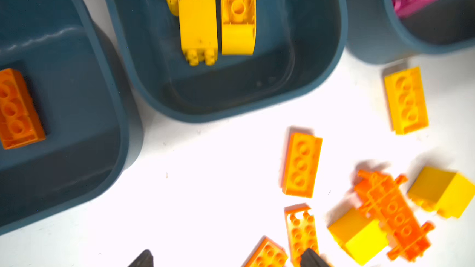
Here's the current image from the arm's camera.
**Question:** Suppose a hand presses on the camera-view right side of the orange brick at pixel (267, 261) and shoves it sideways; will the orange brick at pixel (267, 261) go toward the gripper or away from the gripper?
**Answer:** Toward the gripper

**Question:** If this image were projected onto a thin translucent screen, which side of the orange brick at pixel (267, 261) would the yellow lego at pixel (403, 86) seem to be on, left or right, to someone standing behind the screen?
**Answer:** Left

